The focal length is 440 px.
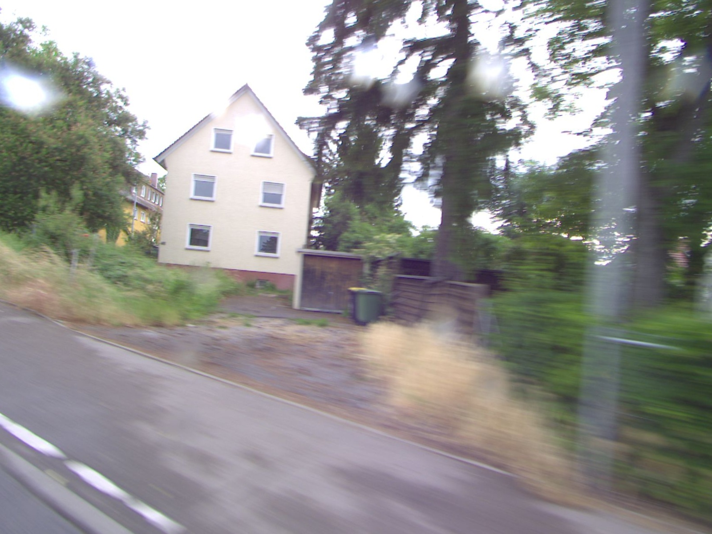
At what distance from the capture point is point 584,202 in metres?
12.0

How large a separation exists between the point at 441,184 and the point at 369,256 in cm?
839

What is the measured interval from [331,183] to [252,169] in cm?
560

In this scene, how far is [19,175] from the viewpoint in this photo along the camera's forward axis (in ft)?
49.0

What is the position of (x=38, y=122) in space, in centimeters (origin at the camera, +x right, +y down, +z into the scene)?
(-1150, -503, 1564)

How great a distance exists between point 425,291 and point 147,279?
7.00 metres

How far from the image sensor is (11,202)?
15.0 metres

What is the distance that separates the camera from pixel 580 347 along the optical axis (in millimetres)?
3775

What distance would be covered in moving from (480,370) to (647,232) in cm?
516

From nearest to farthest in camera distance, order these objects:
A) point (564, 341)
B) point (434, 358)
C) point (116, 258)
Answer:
point (564, 341), point (434, 358), point (116, 258)

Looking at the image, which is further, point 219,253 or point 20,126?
point 219,253

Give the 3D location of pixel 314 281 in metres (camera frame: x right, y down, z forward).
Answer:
(-1.64, 0.54, 17.12)

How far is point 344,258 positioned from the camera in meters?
17.4

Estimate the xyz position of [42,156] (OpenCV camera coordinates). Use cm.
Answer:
(-1068, -361, 1468)

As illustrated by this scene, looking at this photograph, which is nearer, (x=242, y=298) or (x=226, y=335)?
(x=226, y=335)

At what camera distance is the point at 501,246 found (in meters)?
16.3

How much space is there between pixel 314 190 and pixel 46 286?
21.1 meters

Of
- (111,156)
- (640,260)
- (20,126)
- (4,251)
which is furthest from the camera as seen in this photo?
(111,156)

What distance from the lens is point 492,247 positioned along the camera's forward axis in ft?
52.7

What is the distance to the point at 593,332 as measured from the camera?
3.70 metres

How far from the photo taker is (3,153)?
47.3 ft

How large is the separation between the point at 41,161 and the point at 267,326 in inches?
422

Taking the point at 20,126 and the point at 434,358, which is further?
the point at 20,126
